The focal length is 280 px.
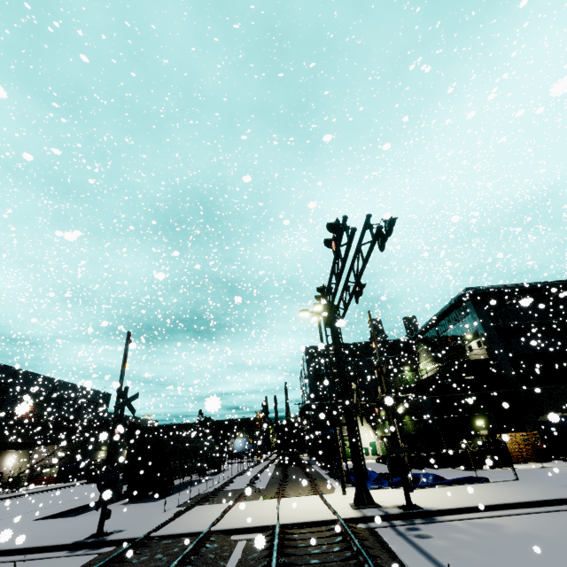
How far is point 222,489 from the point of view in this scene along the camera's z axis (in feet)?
62.7

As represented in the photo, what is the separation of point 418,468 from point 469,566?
62.9 ft

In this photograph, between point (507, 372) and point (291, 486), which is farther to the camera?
point (507, 372)

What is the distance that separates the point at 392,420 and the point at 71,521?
15577 millimetres

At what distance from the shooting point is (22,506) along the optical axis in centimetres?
2206

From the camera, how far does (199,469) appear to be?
29.0 meters

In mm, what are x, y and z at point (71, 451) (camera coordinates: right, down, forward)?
(-30171, 23873, 40312)

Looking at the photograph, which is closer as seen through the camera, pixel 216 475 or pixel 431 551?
pixel 431 551

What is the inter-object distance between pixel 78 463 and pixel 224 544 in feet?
152

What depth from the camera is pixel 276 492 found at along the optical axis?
16.4 meters

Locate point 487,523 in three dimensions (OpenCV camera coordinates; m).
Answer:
(6.47, 7.59, 8.98)

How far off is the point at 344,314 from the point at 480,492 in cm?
927

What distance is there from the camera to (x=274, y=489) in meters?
17.7

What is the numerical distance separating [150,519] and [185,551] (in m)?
6.38

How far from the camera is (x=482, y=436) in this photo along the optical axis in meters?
23.0

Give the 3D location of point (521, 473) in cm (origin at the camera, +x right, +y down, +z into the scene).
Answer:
(1395, 1114, 1662)

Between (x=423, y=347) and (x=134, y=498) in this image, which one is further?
(x=423, y=347)

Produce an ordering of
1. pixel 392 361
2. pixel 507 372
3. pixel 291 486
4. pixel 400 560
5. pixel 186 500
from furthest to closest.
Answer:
1. pixel 392 361
2. pixel 507 372
3. pixel 291 486
4. pixel 186 500
5. pixel 400 560

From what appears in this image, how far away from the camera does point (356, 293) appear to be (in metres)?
13.0

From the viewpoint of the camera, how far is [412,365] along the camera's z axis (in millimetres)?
41312

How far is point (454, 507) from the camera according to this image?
9.95 m

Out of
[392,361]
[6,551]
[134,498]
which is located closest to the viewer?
[6,551]

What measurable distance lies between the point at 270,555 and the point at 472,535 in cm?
574
